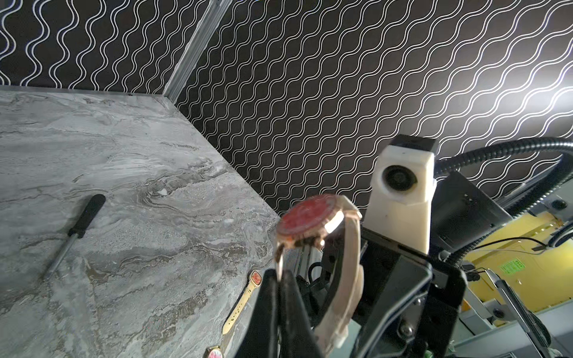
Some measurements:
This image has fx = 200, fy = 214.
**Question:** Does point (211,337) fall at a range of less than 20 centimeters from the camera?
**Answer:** Nope

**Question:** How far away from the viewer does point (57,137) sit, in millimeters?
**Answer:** Approximately 389 millimeters

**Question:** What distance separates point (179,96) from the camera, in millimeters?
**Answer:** Approximately 815 millimeters

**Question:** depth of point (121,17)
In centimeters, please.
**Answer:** Approximately 48.8 centimeters

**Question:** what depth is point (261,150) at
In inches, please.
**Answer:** Approximately 30.4 inches

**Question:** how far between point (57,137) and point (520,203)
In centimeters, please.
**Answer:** Approximately 110.9 centimeters

